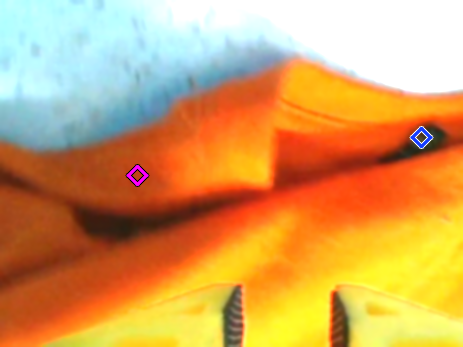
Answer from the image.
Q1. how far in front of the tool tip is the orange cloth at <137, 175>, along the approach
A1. Still 2.1 cm.

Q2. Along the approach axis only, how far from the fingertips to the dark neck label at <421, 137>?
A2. 6.7 cm or so.

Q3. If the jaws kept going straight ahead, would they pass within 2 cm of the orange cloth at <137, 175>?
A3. No

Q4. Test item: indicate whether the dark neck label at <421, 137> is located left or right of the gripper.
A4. Right.

